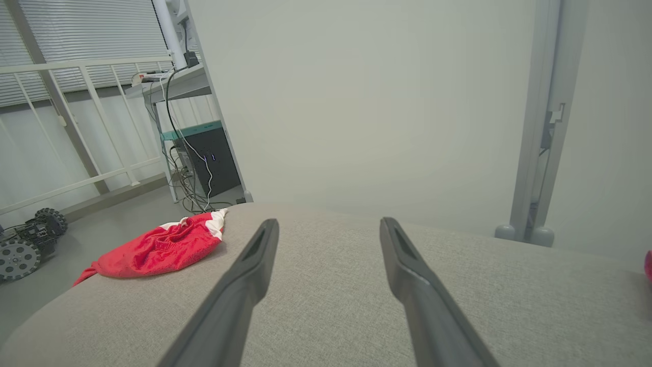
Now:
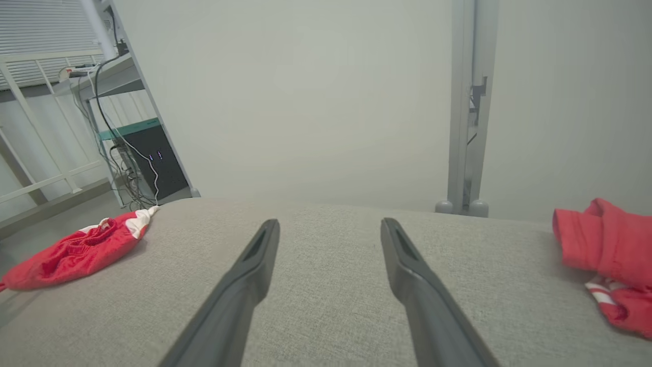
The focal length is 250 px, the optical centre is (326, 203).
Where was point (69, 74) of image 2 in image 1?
[142, 79]
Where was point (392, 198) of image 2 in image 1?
[448, 216]
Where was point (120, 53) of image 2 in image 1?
[188, 61]
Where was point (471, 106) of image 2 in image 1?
[546, 130]
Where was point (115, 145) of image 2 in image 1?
[174, 145]
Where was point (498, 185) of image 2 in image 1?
[568, 214]
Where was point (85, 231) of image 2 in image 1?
[165, 228]
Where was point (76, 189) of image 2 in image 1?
[135, 182]
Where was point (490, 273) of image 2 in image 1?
[586, 312]
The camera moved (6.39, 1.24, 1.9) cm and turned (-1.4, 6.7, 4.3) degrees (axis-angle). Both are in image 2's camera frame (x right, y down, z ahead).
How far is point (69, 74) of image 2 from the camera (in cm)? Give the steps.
Same point in image 1: (142, 79)
Lens distortion: too large to triangulate
Estimated depth ~ 110.1 cm
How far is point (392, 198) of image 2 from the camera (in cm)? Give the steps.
Same point in image 1: (448, 216)
Lens distortion: small
Corrected for the turn = (448, 216) rotated by (1.4, -6.7, -4.3) degrees = (414, 202)
Parallax in x = 414 - 392 = 22 px
Pixels from centre = 414 - 326 = 88 px
Depth = (focal length * move right - pixels from centre * move ahead) / parallax = (250 * 6.39 - 88 * 1.9) / 22 = (1597.5 - 167.2) / 22 = 1430.3 / 22 = 65.0 cm
